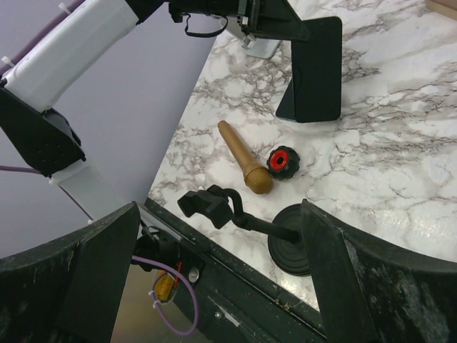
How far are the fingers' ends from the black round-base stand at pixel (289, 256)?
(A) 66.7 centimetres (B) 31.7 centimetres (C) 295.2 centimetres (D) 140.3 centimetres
B
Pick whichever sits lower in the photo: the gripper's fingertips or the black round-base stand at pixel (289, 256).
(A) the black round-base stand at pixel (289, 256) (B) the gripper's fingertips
A
